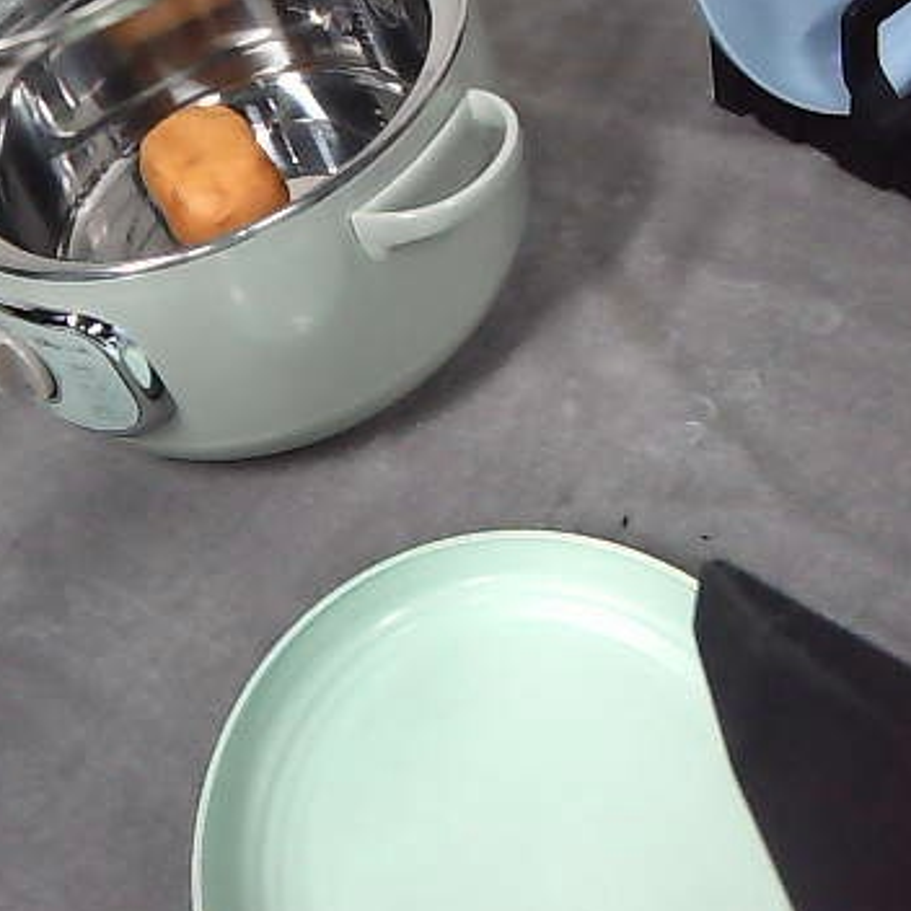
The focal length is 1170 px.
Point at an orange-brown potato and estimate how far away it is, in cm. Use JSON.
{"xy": [210, 182], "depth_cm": 48.7}
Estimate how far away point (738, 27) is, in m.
0.472
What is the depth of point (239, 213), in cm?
48.4
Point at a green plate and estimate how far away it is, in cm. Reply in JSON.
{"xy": [469, 754], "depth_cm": 38.9}
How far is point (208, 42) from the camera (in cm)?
55.7
